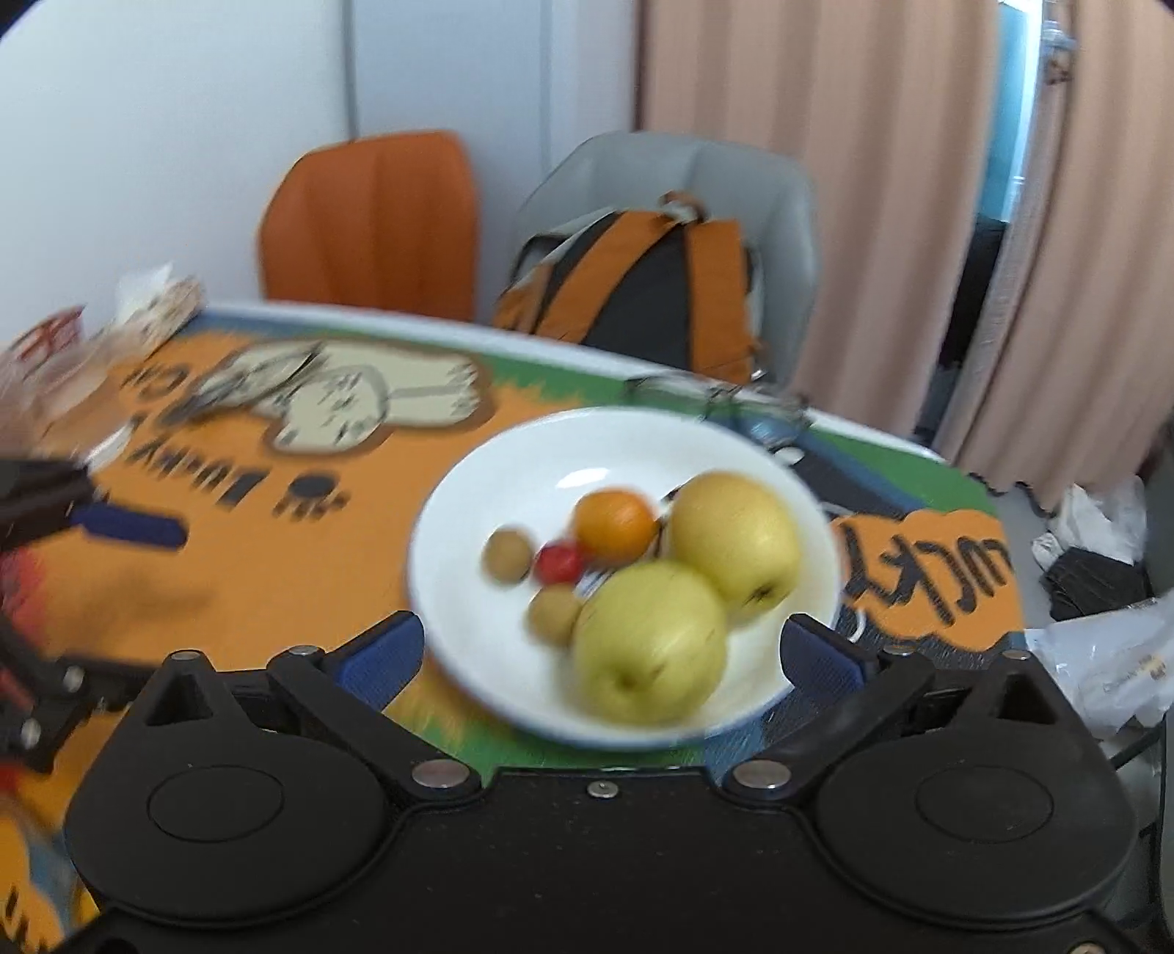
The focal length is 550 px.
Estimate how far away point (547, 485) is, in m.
0.31
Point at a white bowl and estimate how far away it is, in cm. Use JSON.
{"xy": [527, 478], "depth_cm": 30.4}
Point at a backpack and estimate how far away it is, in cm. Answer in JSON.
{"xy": [662, 286], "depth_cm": 64.3}
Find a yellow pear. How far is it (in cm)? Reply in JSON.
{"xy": [731, 528], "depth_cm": 22.6}
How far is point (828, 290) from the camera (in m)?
1.29
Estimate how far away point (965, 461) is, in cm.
140.3
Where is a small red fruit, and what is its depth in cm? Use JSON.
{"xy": [560, 561], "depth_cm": 25.7}
